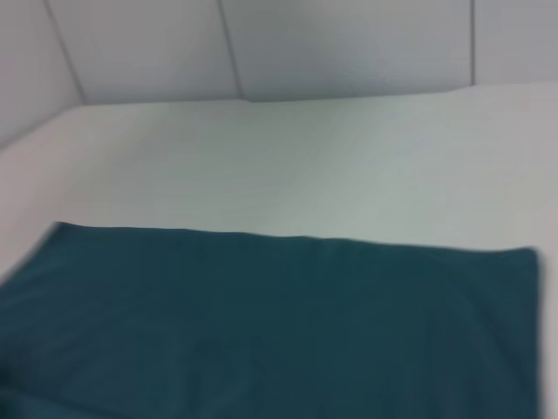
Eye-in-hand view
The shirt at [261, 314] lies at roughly 17.2 in from the camera.
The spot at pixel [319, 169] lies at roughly 25.4 in from the camera.
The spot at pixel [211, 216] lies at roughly 23.6 in from the camera.
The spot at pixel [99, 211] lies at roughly 26.3 in from the camera.
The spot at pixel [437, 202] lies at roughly 20.9 in from the camera.
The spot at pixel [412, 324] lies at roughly 15.5 in from the camera.
